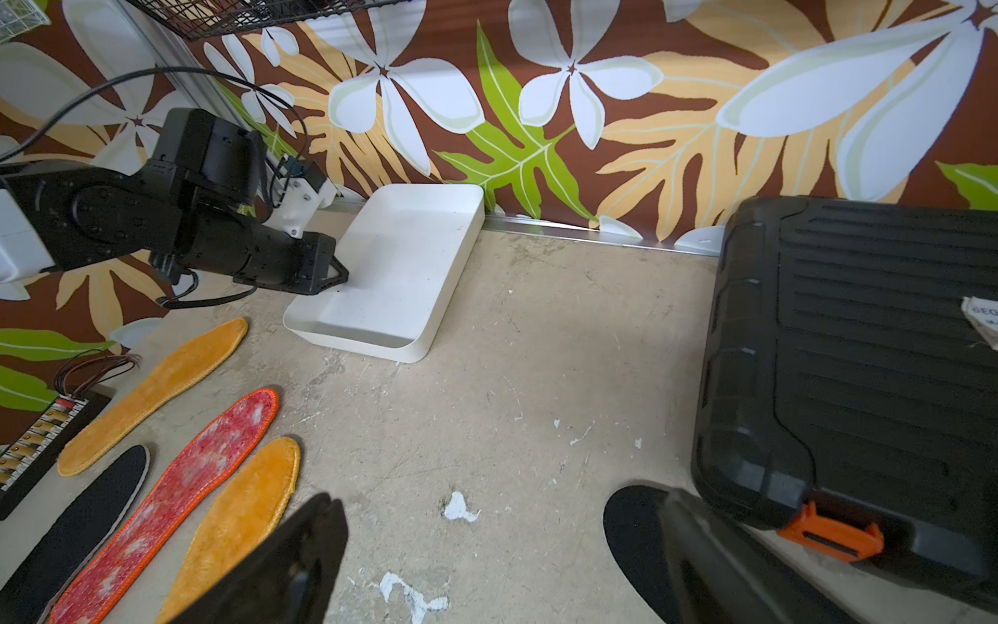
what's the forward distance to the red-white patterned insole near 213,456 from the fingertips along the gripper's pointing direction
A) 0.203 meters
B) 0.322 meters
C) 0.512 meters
A)
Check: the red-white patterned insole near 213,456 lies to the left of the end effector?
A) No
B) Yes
B)
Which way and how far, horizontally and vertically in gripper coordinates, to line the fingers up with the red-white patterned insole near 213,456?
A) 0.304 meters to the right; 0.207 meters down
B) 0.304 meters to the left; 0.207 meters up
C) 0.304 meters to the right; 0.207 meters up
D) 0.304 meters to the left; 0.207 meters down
D)
